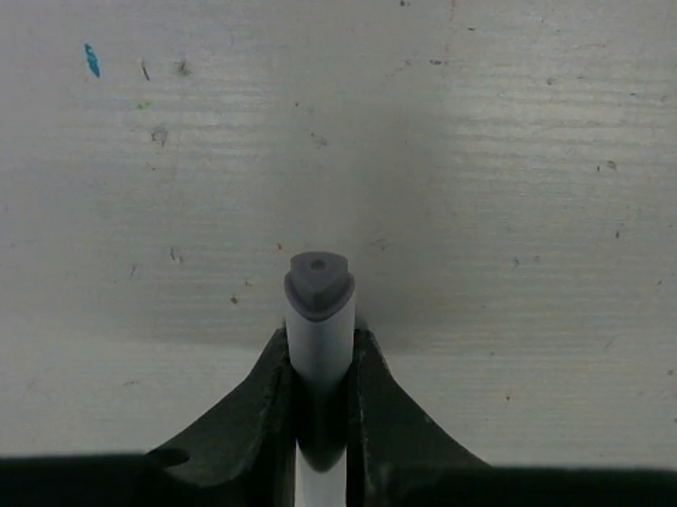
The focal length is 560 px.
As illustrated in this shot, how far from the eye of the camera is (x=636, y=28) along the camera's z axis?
10.2cm

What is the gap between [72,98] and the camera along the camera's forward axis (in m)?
0.118

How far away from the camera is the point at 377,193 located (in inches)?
4.93

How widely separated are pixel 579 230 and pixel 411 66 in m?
0.055

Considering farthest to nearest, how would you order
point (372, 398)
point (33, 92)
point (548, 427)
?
point (548, 427), point (33, 92), point (372, 398)

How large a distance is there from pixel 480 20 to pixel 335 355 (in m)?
0.071

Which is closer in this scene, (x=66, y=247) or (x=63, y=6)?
(x=63, y=6)

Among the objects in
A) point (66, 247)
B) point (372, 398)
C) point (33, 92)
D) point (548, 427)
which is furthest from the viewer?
point (548, 427)

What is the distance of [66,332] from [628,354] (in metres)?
0.151

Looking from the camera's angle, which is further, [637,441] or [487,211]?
[637,441]

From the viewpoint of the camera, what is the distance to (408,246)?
0.132 meters

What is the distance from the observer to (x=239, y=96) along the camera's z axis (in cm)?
11.6

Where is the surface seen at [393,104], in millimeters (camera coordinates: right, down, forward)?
(11, -31, 114)

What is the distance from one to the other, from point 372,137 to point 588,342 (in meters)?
0.080

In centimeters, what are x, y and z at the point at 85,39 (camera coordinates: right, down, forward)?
(-5.0, -4.2, 11.2)

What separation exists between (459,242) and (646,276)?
0.156ft

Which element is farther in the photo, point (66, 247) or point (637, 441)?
point (637, 441)

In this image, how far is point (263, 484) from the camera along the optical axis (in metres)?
0.075

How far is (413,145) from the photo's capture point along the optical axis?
0.119 meters

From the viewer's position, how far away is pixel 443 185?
0.123 metres

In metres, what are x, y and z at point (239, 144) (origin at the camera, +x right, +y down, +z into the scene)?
(-0.021, -0.023, 0.121)

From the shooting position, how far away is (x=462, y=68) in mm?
109

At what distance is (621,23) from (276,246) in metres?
0.086
